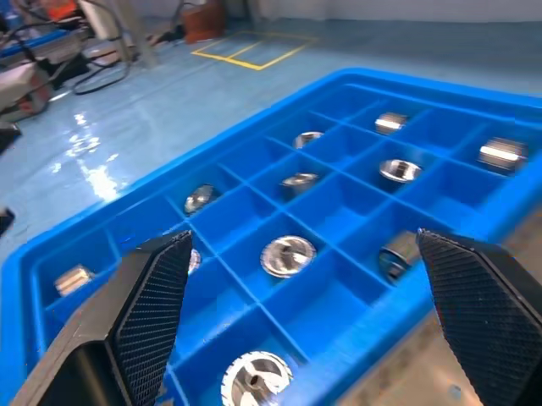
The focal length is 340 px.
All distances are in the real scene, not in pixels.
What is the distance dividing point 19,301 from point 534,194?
302mm

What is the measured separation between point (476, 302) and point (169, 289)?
7.3 cm

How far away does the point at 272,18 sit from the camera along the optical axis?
31.58 inches

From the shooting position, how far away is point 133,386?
0.065 m

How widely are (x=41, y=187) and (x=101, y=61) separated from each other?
0.555 m

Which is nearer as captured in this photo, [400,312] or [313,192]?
[400,312]

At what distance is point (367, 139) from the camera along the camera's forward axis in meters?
0.280

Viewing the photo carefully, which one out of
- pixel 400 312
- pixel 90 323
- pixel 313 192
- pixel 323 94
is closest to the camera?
pixel 90 323

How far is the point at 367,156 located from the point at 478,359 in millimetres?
201

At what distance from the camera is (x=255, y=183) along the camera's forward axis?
27.1 centimetres

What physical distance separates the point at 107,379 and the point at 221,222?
8.05 inches

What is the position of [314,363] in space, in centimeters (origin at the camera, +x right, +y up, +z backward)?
(2.0, -6.7, -13.9)

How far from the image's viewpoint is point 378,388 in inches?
6.45

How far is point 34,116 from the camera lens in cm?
70.6

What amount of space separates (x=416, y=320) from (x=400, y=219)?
0.087 m

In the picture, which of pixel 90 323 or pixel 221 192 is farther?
pixel 221 192

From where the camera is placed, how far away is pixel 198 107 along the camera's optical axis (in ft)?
1.662

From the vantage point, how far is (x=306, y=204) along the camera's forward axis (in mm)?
247

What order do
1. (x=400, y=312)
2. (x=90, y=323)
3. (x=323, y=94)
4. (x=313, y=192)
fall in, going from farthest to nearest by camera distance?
(x=323, y=94) → (x=313, y=192) → (x=400, y=312) → (x=90, y=323)

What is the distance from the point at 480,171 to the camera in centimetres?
21.5

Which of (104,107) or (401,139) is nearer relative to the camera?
(401,139)

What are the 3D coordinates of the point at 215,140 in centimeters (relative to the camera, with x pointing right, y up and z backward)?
(-4.4, 5.4, -29.2)

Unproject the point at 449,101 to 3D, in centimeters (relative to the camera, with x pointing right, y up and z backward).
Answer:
(14.3, 7.9, -26.0)
